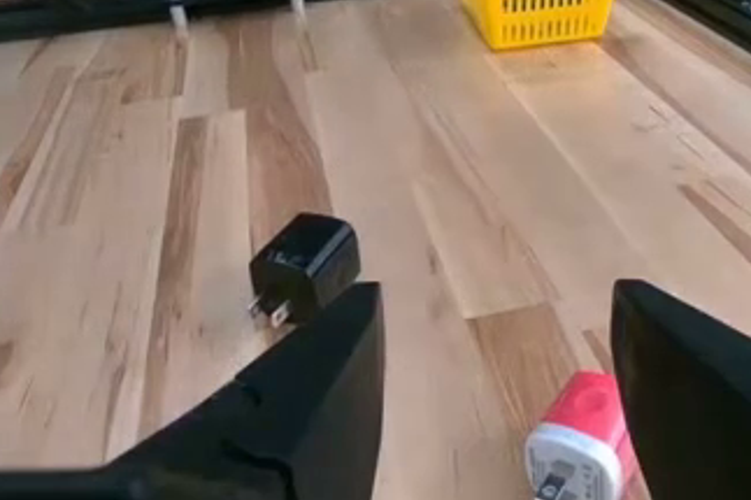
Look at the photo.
If the image were flipped only top to bottom, which side of the black adapter would the red-white plug be on, right or left?
right

If the black adapter is the target, is a rightward correction in the camera view the wrong move?
yes

If the camera pans left, will the red-white plug drift toward the middle of the frame?
no

